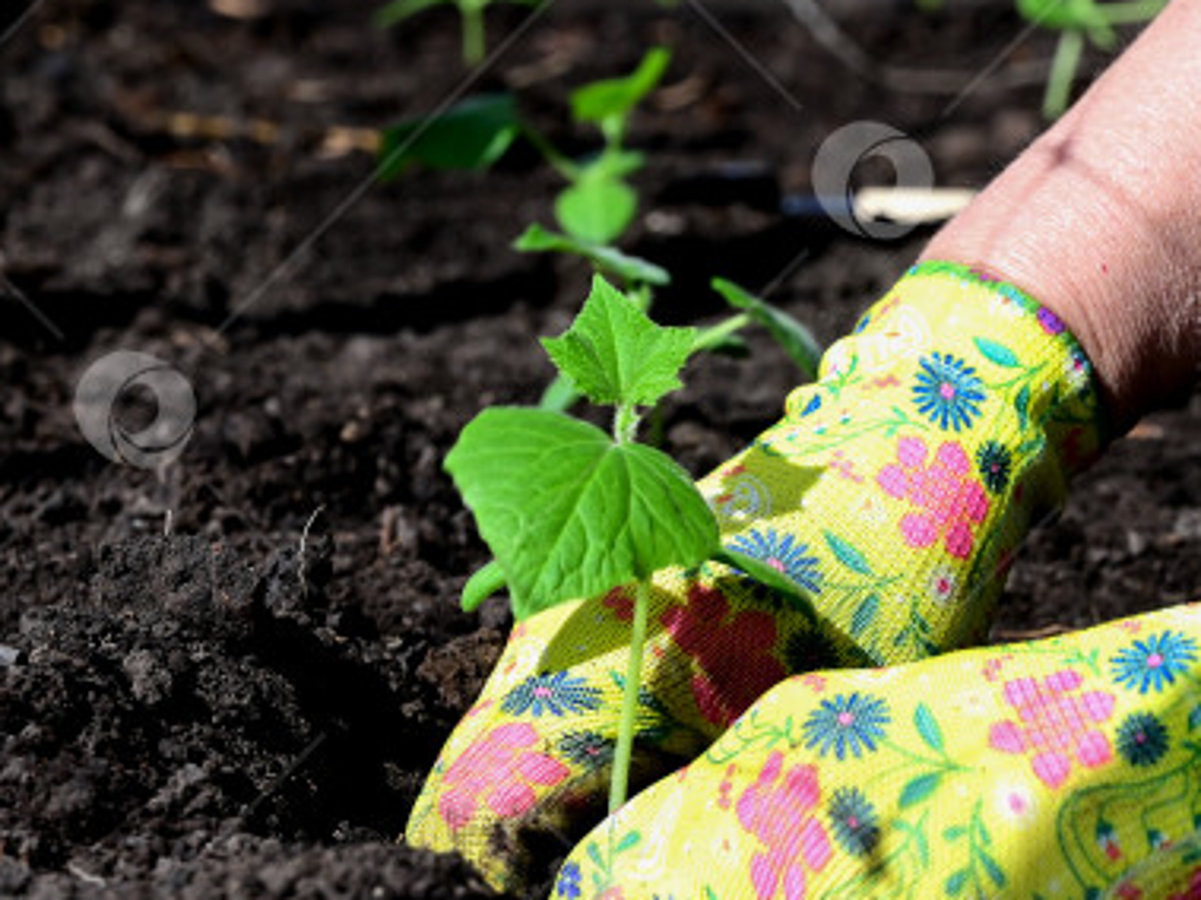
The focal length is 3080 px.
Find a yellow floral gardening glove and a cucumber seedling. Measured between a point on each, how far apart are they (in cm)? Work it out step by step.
Yellow floral gardening glove: pixel (1031, 806), depth ≈ 65.6 cm
Cucumber seedling: pixel (594, 486), depth ≈ 65.0 cm
Offset across the image ≈ 11.5 cm
Depth offset = 65.6 - 65.0 = 0.6 cm
Distance = √(offset across the image² + depth offset²) = √(11.5² + 0.6²) = 11.5 cm
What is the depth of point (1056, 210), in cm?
73.2
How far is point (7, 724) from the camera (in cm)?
69.6
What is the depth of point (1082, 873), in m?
0.657
